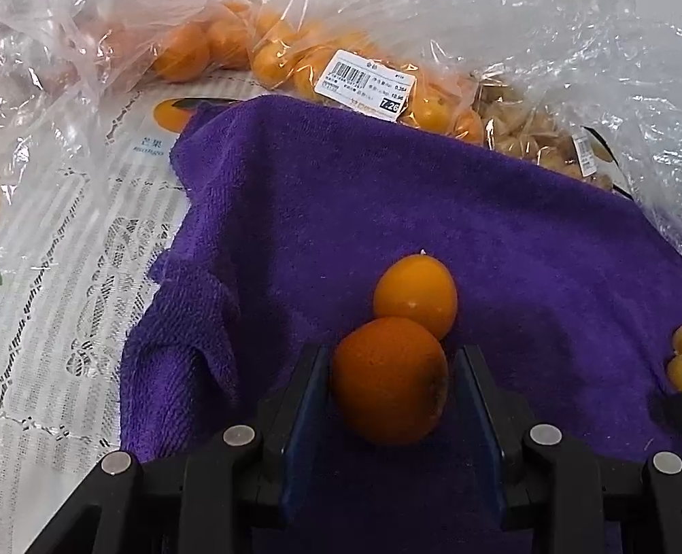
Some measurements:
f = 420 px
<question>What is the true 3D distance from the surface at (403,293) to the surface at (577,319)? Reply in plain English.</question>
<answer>The distance from the surface at (403,293) to the surface at (577,319) is 11.8 cm.</answer>
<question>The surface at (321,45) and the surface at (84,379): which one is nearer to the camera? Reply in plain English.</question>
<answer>Comparing how far the surface at (321,45) and the surface at (84,379) are from the camera, the nearer is the surface at (84,379).</answer>
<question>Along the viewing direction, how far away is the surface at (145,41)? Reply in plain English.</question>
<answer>From the lens, the surface at (145,41) is about 19.5 cm away.</answer>
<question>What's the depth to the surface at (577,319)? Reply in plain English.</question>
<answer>The camera is separated from the surface at (577,319) by 19.9 cm.</answer>
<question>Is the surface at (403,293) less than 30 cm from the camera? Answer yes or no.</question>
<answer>Yes.</answer>
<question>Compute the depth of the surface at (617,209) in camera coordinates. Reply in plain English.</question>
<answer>Seen from the camera, the surface at (617,209) lies at a depth of 23.5 cm.</answer>
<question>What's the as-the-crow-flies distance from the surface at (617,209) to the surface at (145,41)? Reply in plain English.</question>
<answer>The vector from the surface at (617,209) to the surface at (145,41) has a length of 31.8 cm.</answer>
